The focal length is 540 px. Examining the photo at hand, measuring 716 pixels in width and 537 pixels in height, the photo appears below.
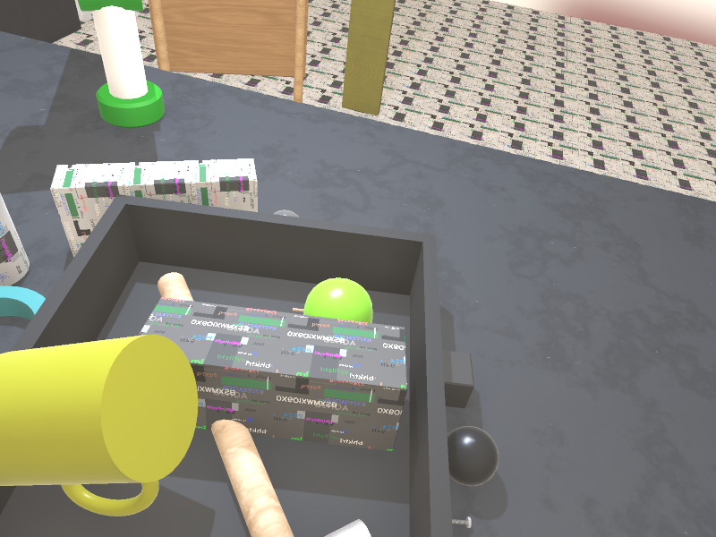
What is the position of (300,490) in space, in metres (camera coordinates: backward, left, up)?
(-0.392, 0.042, -0.161)

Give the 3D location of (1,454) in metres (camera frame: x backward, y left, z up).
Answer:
(-0.300, 0.198, -0.103)

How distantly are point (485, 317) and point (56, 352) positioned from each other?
0.379 metres

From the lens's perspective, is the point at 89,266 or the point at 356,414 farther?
the point at 89,266

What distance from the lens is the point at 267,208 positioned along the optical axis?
63.2cm

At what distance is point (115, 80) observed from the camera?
2.282 feet

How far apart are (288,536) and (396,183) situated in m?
0.459

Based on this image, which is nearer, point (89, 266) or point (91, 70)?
point (89, 266)

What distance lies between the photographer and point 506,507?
1.321ft

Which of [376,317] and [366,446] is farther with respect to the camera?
[376,317]

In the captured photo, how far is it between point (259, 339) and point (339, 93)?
8.446 feet

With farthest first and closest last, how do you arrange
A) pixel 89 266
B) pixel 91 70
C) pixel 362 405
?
pixel 91 70 → pixel 89 266 → pixel 362 405

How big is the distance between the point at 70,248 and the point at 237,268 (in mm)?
175

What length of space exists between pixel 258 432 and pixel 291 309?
142mm

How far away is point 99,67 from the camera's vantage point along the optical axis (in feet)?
2.774

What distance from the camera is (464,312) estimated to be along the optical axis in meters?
0.543

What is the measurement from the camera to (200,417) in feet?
1.310

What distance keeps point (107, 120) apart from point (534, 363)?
0.615 m

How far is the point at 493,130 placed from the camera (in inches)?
105.32

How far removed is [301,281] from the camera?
1.792 ft

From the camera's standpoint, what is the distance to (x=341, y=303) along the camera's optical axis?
1.463 feet

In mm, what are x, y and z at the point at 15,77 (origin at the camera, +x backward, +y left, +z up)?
(-795, 504, 281)

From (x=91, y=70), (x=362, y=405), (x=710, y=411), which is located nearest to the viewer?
(x=362, y=405)
